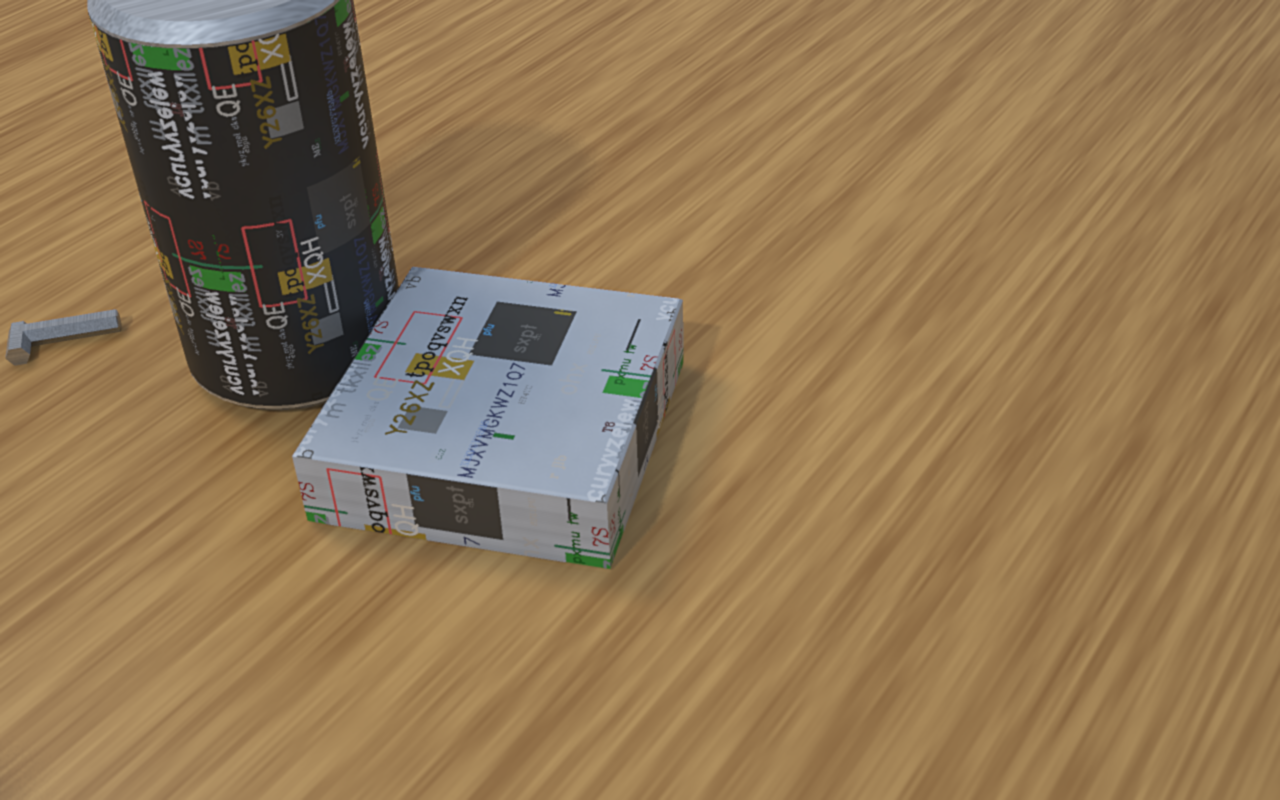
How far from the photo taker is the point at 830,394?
1.413ft

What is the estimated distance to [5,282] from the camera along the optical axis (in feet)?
1.595

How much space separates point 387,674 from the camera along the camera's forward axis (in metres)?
0.354

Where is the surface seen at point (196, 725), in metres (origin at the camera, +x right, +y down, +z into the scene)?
(-0.103, 0.076, 0.343)

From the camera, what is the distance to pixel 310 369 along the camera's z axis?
41.9 centimetres

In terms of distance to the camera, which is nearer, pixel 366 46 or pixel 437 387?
pixel 437 387

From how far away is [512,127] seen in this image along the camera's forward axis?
558 millimetres

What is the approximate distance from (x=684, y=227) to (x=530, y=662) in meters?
0.195

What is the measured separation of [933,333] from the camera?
45.2 centimetres

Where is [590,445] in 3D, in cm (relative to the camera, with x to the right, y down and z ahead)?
(-1.3, 1.2, 37.8)

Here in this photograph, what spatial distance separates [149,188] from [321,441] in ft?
0.269

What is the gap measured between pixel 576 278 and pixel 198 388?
124 millimetres

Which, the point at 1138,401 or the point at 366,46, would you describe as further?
the point at 366,46

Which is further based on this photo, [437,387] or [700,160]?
[700,160]

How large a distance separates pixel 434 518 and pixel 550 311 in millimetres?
76

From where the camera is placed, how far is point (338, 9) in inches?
14.67

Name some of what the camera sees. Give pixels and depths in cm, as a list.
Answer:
- box (497, 416): 38.8 cm

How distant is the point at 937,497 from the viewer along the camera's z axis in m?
0.396
